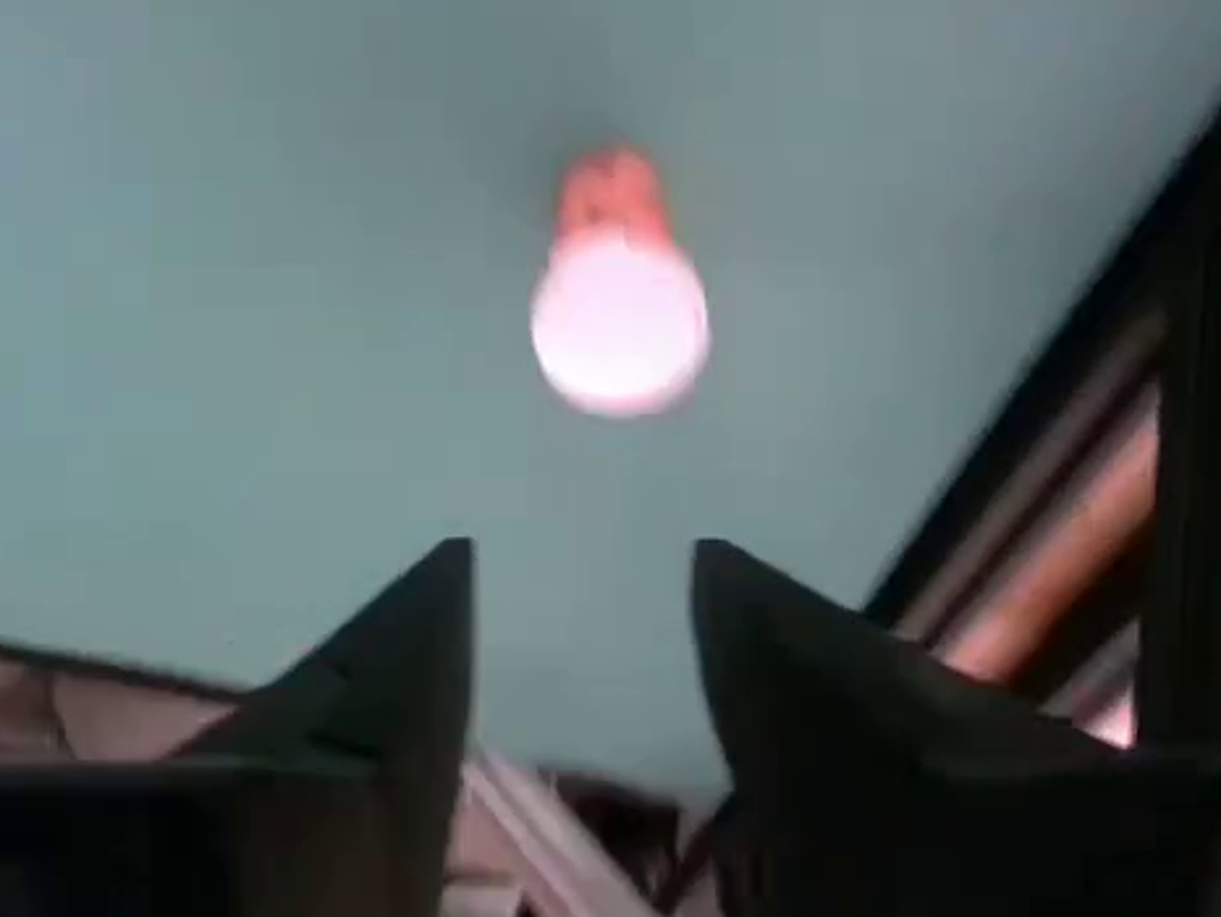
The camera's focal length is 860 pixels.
Does the white cap surpass 6 centimetres in width?
Answer:
no
Can you tell me which is farther away, the green table mat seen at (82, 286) or the white cap?
Answer:
the green table mat
